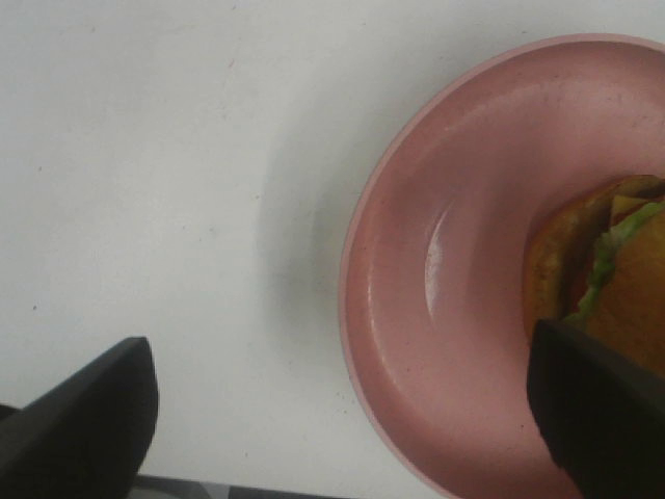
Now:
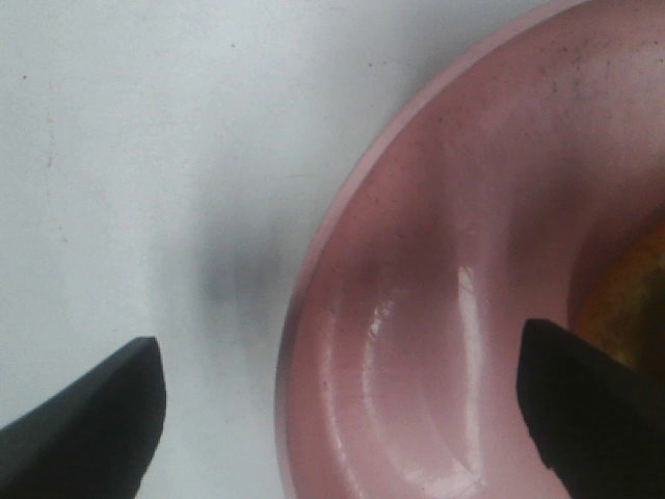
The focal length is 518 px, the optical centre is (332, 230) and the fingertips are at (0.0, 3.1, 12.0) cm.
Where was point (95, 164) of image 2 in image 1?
[258, 72]
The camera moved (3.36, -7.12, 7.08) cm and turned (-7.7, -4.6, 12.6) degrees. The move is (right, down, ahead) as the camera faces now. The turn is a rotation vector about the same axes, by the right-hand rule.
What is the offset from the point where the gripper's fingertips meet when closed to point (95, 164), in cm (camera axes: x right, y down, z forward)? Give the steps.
Match in image 1: (258, 72)
Lens distortion: small
Corrected for the turn = (258, 72) rotated by (7.7, 4.6, -12.6) degrees = (256, 12)
Parallax in x = 256 - 95 = 161 px
Pixels from centre = 256 - 332 = -76 px
Depth = (focal length × move right - pixels from centre × move ahead) / parallax = (518 × 3.36 - (-76) × 7.08) / 161 = (1740.48 - (-538.08)) / 161 = 2278.56 / 161 = 14.2 cm
Right of the camera = (x - centre x) × depth / focal length = (95 - 332) × 14.2 / 518 = -6.5 cm
Down from the camera = (y - centre y) × depth / focal length = (164 - 230) × 14.2 / 518 = -1.8 cm
Offset = (right, down, depth) - fingertips = (-6.5, -1.8, 14.2) - (0.0, 3.1, 12.0) = (-6.5, -4.9, 2.2) cm
Between the fingers? no
